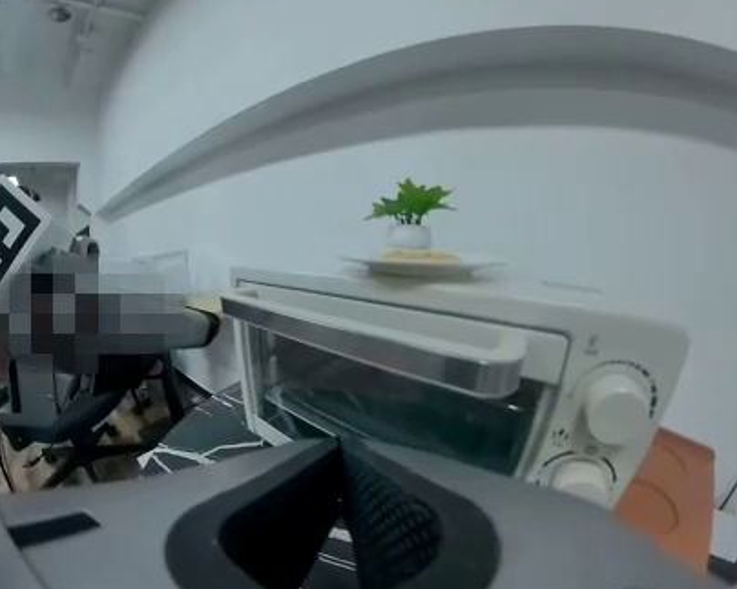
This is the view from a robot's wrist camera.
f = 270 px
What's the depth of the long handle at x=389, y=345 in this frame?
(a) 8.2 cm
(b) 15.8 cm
(b) 15.8 cm
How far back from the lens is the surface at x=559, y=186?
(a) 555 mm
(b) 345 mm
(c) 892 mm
(a) 555 mm
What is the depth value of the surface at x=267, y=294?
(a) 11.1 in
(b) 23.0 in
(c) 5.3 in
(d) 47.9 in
(a) 11.1 in
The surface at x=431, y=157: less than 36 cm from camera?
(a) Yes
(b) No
(b) No
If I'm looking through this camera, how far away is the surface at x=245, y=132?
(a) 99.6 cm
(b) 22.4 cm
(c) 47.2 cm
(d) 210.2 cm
(a) 99.6 cm
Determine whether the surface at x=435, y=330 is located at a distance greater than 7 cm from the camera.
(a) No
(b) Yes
(b) Yes
